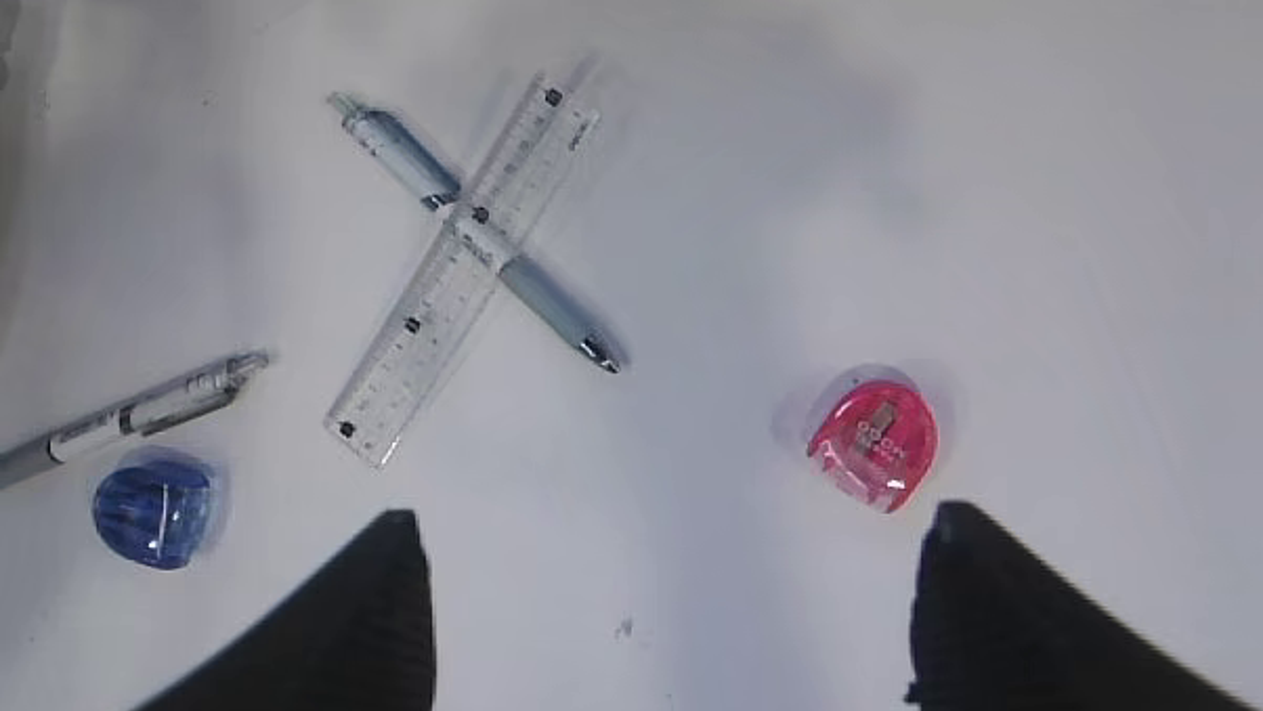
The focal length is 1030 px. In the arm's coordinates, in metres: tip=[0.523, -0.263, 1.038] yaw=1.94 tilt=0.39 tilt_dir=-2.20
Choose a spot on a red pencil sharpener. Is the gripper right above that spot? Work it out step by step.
Red pencil sharpener: pixel (873, 443)
Where the gripper would land: (803, 318)
Error right in the picture ~ 0.024 m
Error up in the picture ~ -0.039 m
Picture right, in the arm's axes = (cos(yaw), sin(yaw)) = (cos(1.94), sin(1.94)) = (-0.361, 0.933)
Picture up, in the arm's axes = (-sin(yaw), cos(yaw)) = (-0.933, -0.361)
Move = error right * picture right + error up * picture up = 0.024 * (-0.361, 0.933) + (-0.039) * (-0.933, -0.361) = (0.028, 0.036) m
New position = tip + move = (0.523, -0.263) + (0.028, 0.036) = (0.551, -0.227) m
Distance to move = sqrt(0.028**2 + 0.036**2) = 0.046 m
Lined up (within 0.02 m)? 0.046 >= 0.02, so no
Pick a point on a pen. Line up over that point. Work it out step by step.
Pen: pixel (202, 391)
Where the gripper would land: (803, 318)
Error right in the picture ~ -0.228 m
Error up in the picture ~ -0.031 m
Picture right, in the arm's axes = (cos(yaw), sin(yaw)) = (cos(1.94), sin(1.94)) = (-0.361, 0.933)
Picture up, in the arm's axes = (-sin(yaw), cos(yaw)) = (-0.933, -0.361)
Move = error right * picture right + error up * picture up = -0.228 * (-0.361, 0.933) + (-0.031) * (-0.933, -0.361) = (0.111, -0.202) m
New position = tip + move = (0.523, -0.263) + (0.111, -0.202) = (0.634, -0.465) m
Distance to move = sqrt(0.111**2 + (-0.202)**2) = 0.230 m
Lined up to begin with (within 0.02 m)? 0.230 >= 0.02, so no
